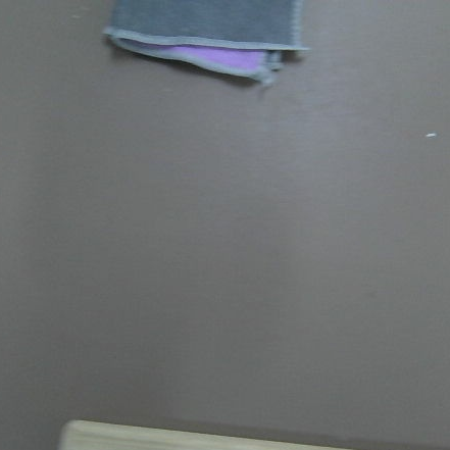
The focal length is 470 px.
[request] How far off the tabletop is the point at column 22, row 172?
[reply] Its height is 0.0 cm.
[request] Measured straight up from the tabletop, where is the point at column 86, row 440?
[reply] It's 1.6 cm up.
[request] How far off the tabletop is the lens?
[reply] It's 31.8 cm up.
